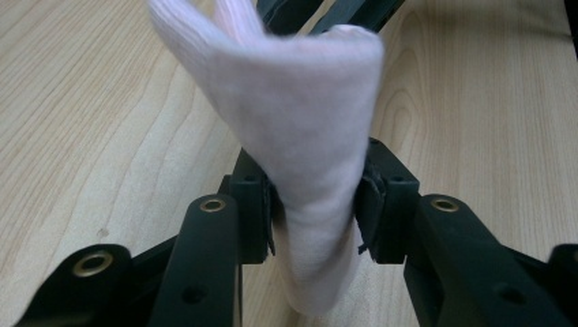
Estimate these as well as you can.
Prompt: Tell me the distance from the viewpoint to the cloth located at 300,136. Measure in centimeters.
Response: 6.8 centimeters.

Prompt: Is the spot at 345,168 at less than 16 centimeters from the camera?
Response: Yes.

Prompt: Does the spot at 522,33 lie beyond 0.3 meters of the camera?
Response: No.

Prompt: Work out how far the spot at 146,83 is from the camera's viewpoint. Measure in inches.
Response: 6.3 inches.

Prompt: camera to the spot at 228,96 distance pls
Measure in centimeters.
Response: 6.8 centimeters.

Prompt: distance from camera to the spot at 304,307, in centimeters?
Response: 10.6 centimeters.

